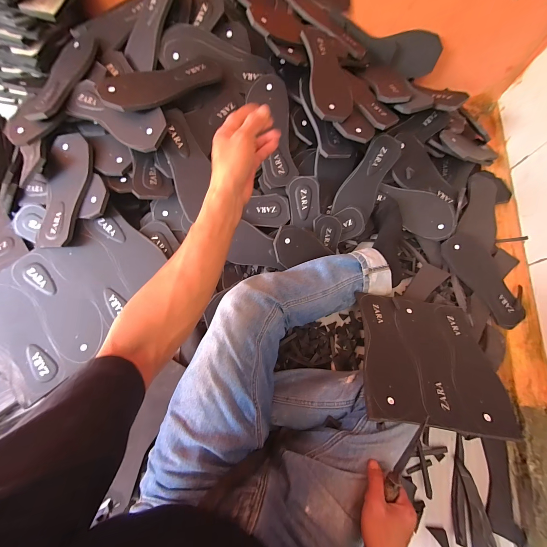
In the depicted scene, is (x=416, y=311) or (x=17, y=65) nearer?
(x=416, y=311)

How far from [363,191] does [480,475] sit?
0.663m

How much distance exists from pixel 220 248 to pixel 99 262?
0.365 m

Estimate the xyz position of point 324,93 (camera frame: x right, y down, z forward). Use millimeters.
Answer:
(110, -388, 507)

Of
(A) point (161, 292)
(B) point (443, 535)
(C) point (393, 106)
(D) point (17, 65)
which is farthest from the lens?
(D) point (17, 65)

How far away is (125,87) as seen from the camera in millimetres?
467

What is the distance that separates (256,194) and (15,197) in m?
0.533

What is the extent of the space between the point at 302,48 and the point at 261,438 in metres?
0.806

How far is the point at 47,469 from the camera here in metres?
0.163

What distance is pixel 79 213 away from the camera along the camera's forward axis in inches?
19.22

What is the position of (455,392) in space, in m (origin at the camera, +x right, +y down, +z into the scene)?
(0.328, 0.215, 0.423)

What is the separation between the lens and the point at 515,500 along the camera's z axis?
476 mm

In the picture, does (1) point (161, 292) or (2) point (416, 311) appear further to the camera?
(2) point (416, 311)

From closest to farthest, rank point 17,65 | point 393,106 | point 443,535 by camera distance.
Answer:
point 443,535
point 393,106
point 17,65

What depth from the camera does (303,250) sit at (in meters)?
0.550

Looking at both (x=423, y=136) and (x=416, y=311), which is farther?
(x=423, y=136)

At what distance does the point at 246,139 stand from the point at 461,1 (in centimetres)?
80.0

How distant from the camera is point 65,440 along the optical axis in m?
0.176

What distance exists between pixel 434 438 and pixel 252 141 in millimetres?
677

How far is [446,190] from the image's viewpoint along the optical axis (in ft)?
1.987

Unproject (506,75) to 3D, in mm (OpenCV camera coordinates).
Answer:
(715, -606, 720)

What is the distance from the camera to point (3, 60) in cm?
64.6

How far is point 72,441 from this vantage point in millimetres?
180
